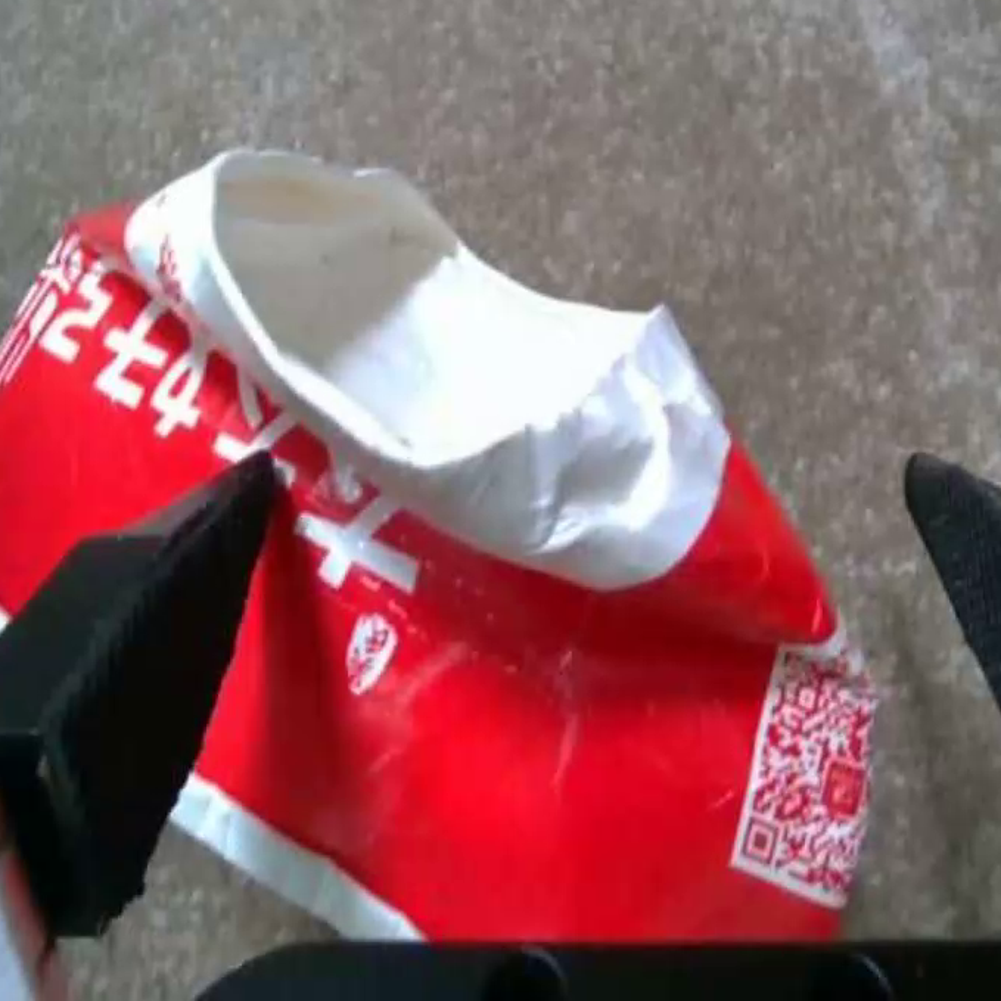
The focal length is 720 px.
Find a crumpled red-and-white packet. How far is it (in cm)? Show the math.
Location: (435, 646)
Edge pixels: (8, 330), (862, 836)
Size in the image = √((862 - 8)² + (836 - 330)²) = 993 px
Physical size ≈ 15.9 cm
Depth = focal length × physical size / size in the image = 720 × 15.9 / 993 = 11.5 cm
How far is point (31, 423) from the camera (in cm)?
12.5
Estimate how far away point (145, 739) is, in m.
0.082
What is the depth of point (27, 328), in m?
0.130
